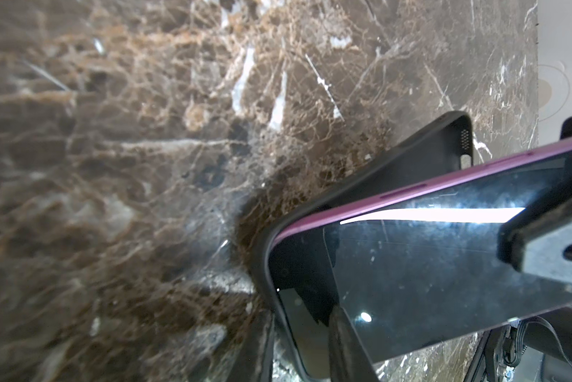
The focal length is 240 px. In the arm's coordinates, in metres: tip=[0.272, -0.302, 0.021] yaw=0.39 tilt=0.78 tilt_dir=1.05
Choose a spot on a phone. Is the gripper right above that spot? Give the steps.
Phone: pixel (372, 254)
Going straight down, the gripper lands at: (298, 325)
Gap right in the picture ~ 0.020 m
Gap up in the picture ~ 0.027 m
Picture right, in the arm's axes = (cos(yaw), sin(yaw)) = (cos(0.39), sin(0.39)) = (0.925, 0.380)
Picture up, in the arm's axes = (-sin(yaw), cos(yaw)) = (-0.380, 0.925)
Move = gap right * picture right + gap up * picture up = 0.020 * (0.925, 0.380) + 0.027 * (-0.380, 0.925) = (0.008, 0.033) m
Goal = tip + move = (0.272, -0.302) + (0.008, 0.033) = (0.280, -0.269) m
Distance to move = sqrt(0.008**2 + 0.033**2) = 0.034 m
Lined up (within 0.02 m)? 0.034 >= 0.02, so no
